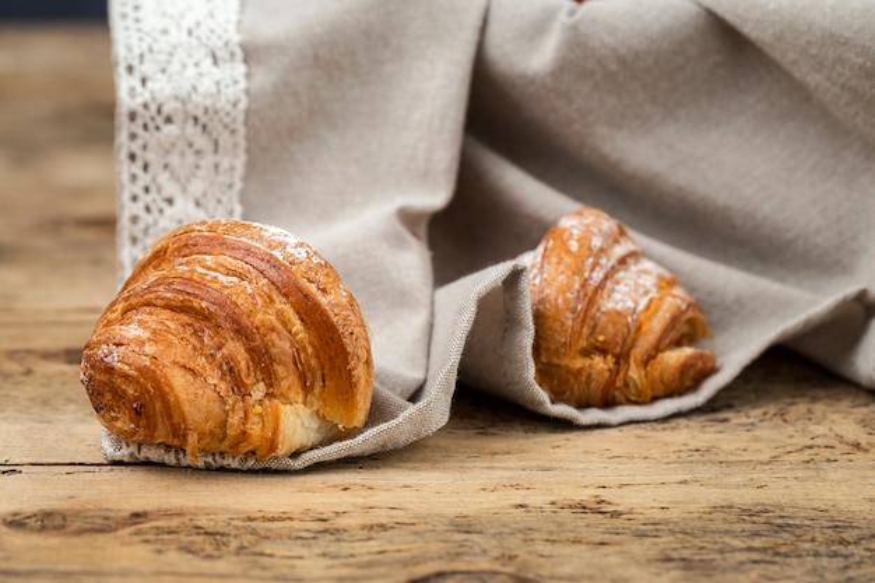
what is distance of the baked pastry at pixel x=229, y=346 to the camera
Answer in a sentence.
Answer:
The baked pastry at pixel x=229, y=346 sits about 50.3 cm away.
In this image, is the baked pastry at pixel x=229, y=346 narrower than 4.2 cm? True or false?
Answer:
false
